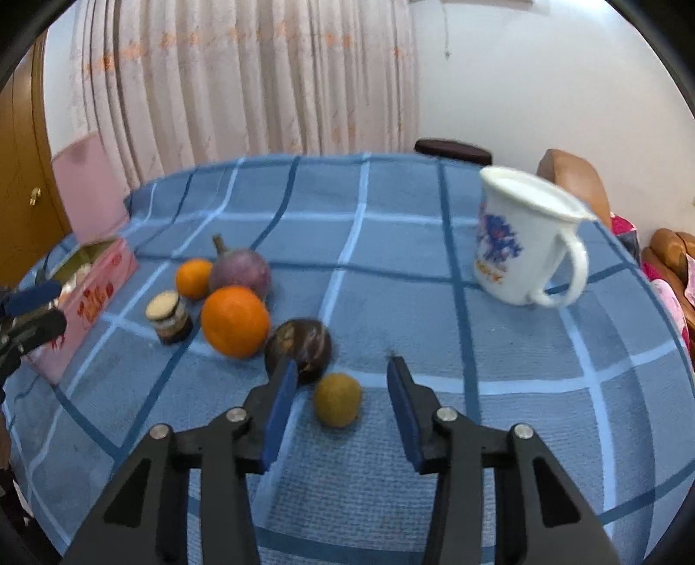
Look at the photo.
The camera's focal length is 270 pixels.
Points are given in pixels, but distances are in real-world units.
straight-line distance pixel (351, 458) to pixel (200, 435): 80 mm
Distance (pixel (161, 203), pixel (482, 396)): 552 mm
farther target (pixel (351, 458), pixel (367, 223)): Pixel (367, 223)
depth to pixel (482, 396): 138 mm
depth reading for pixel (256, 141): 1160 mm
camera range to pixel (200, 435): 70 mm
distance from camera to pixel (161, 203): 399 mm
